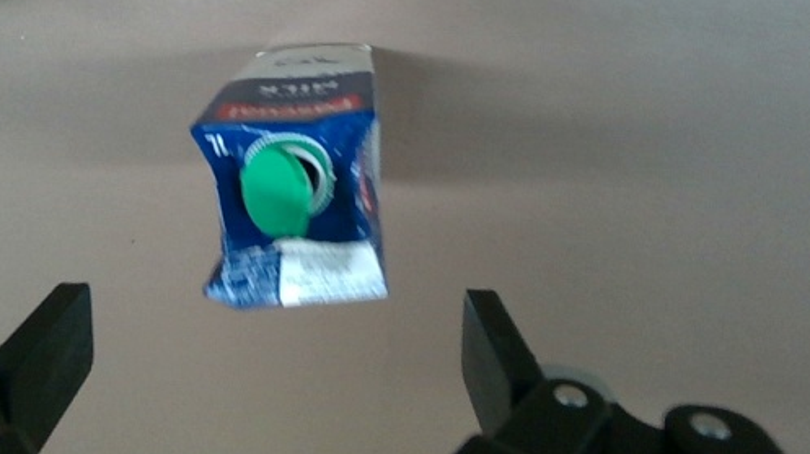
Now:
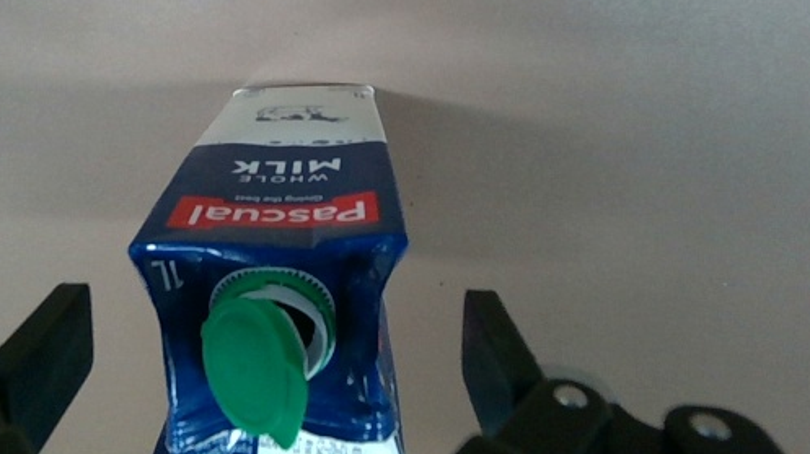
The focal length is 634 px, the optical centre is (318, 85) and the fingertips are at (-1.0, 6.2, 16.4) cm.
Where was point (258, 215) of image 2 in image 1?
[276, 111]
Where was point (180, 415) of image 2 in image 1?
[228, 237]
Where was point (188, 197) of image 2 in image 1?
[228, 104]
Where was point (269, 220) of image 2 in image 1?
[284, 113]
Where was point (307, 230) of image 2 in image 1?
[311, 115]
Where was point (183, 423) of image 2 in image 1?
[231, 242]
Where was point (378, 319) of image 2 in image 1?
[362, 174]
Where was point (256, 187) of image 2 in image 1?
[275, 99]
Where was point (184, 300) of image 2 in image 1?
[229, 163]
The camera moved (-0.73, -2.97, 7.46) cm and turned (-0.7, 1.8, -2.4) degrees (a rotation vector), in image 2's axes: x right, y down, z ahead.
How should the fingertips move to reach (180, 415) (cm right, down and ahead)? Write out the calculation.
In image 1: (228, 237)
Lens distortion: small
Without the rotation = (228, 237) rotated by (0.7, -1.8, 2.4) degrees = (202, 225)
Parallax in y = 225 - 415 = -190 px
Pixels from centre = 225 - 85 = 140 px
Depth = (focal length × move down - pixels from centre × move ahead) / parallax = (634 × (-2.97) - 140 × 7.46) / (-190) = (-1882.98 - 1044.4) / (-190) = -2927.38 / (-190) = 15.4 cm
Right of the camera = (x - centre x) × depth / focal length = (180 - 318) × 15.4 / 634 = -3.4 cm
Down from the camera = (y - centre y) × depth / focal length = (415 - 85) × 15.4 / 634 = 8.0 cm
From the fingertips = (right, down, depth) - fingertips = (-3.4, 8.0, 15.4) - (-1.0, 6.2, 16.4) = (-2.4, 1.8, -1.0) cm
Between the fingers? maybe
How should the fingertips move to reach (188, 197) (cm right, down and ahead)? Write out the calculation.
In image 1: (228, 104)
Lens distortion: small
Without the rotation = (228, 104) rotated by (0.7, -1.8, 2.4) degrees = (207, 92)
Parallax in y = 92 - 197 = -105 px
Pixels from centre = 92 - 85 = 7 px
Depth = (focal length × move down - pixels from centre × move ahead) / parallax = (634 × (-2.97) - 7 × 7.46) / (-105) = (-1882.98 - 52.22) / (-105) = -1935.2 / (-105) = 18.4 cm
Right of the camera = (x - centre x) × depth / focal length = (188 - 318) × 18.4 / 634 = -3.8 cm
Down from the camera = (y - centre y) × depth / focal length = (197 - 85) × 18.4 / 634 = 3.3 cm
From the fingertips = (right, down, depth) - fingertips = (-3.8, 3.3, 18.4) - (-1.0, 6.2, 16.4) = (-2.8, -2.9, 2.0) cm
Between the fingers? no
